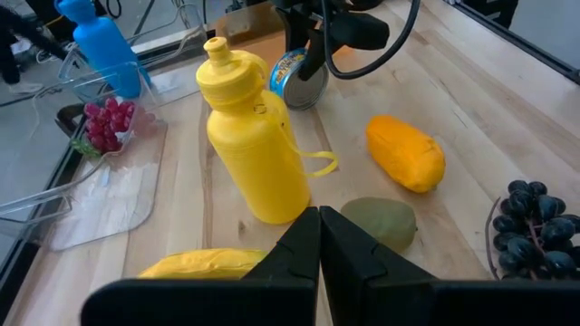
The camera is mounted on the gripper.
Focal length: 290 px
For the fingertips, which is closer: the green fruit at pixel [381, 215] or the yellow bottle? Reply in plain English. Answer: I'd say the yellow bottle.
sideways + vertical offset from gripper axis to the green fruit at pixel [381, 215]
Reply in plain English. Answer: Move 68 mm right and 75 mm down.
